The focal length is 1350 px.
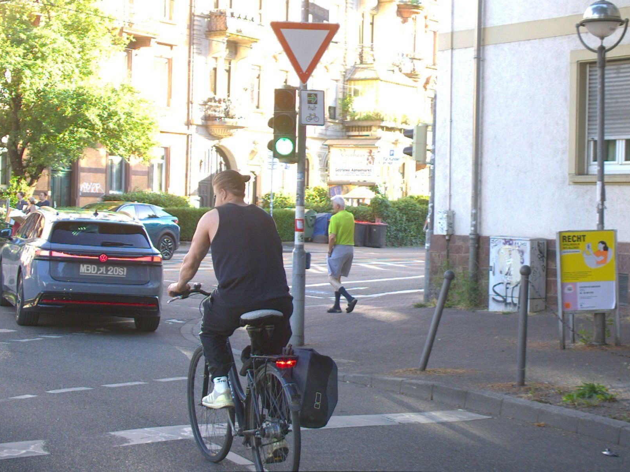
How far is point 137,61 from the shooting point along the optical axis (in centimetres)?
5439

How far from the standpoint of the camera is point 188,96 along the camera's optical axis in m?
56.6

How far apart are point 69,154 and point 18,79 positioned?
10.7ft

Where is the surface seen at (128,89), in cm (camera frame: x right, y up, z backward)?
(-629, 491, -4556)

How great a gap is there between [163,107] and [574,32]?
94.1 ft

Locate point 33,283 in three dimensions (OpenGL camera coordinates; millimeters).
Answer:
(-3695, -624, -17707)

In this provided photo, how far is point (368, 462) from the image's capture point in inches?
332

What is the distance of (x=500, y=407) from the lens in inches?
433

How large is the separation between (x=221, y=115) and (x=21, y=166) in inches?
451

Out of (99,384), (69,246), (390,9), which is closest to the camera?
(99,384)

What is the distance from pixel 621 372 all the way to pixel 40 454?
242 inches

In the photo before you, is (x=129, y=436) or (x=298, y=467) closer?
(x=298, y=467)

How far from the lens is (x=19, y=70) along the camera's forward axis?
4250 cm

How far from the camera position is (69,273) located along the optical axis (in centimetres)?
1657

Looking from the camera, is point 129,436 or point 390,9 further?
point 390,9

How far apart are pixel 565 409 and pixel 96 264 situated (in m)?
7.63

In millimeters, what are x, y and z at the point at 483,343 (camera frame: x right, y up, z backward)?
(1930, -1232, -15473)

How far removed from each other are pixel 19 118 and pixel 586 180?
29.6 meters

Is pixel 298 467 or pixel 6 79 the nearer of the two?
pixel 298 467

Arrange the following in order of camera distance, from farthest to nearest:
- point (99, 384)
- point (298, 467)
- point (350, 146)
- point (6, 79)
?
1. point (350, 146)
2. point (6, 79)
3. point (99, 384)
4. point (298, 467)

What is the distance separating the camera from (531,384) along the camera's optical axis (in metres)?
11.5

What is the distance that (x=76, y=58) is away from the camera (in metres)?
43.5

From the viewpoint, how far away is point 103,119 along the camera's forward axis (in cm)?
4375
